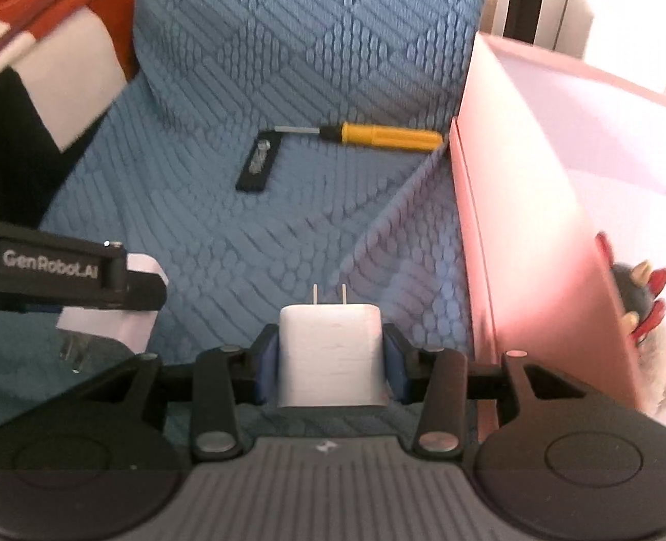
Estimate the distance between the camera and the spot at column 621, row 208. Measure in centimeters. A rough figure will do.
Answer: The spot at column 621, row 208 sits 30 cm from the camera.
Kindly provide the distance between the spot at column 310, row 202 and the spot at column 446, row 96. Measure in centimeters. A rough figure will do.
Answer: The 3D distance between the spot at column 310, row 202 and the spot at column 446, row 96 comes to 16 cm.
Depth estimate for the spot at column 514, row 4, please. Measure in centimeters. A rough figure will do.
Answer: The estimated depth of the spot at column 514, row 4 from the camera is 24 cm.
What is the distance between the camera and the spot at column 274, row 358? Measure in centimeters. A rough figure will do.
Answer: The range from the camera to the spot at column 274, row 358 is 11 cm.
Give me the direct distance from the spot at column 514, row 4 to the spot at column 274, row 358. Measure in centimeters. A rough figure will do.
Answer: The direct distance between the spot at column 514, row 4 and the spot at column 274, row 358 works out to 34 cm.
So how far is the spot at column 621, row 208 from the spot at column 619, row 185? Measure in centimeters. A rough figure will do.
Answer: From the spot at column 621, row 208 to the spot at column 619, row 185 it is 3 cm.
